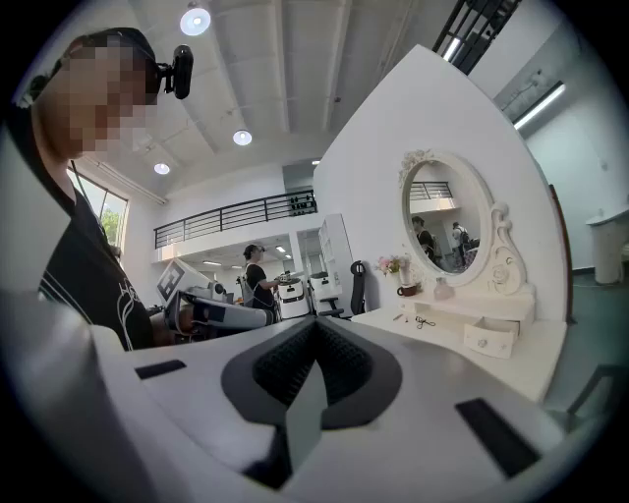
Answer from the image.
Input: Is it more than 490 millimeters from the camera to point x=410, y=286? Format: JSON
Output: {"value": true}
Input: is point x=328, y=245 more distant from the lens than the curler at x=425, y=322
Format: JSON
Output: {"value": true}
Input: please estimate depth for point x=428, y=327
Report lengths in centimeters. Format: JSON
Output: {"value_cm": 52.2}
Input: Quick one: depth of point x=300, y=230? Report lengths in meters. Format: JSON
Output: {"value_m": 4.114}
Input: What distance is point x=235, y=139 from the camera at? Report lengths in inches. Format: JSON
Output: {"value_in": 128.5}
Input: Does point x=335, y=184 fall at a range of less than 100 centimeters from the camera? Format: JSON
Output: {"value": false}
